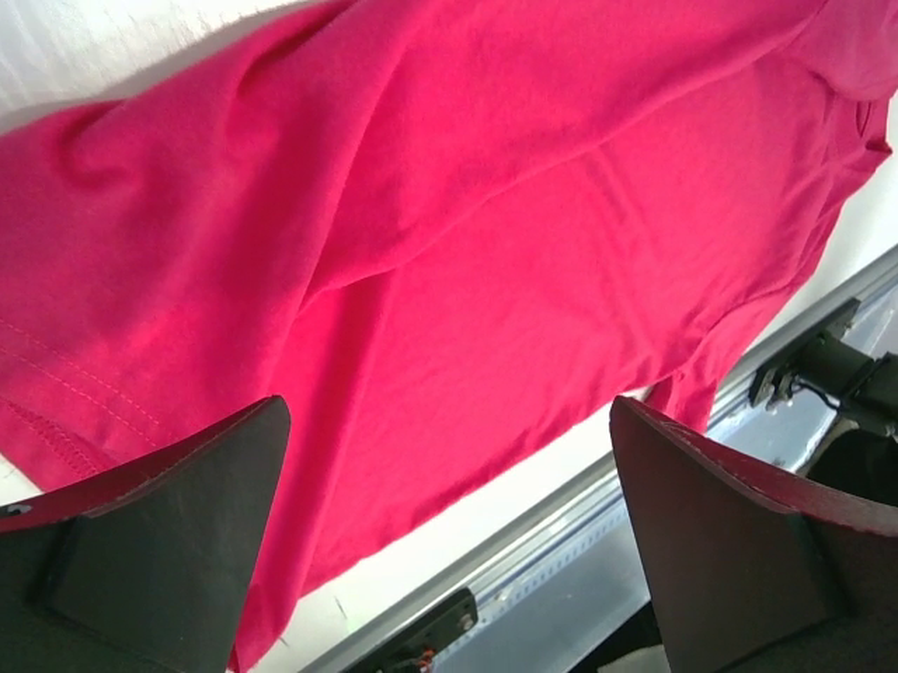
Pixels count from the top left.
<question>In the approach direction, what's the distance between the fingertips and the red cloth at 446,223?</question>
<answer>11.0 cm</answer>
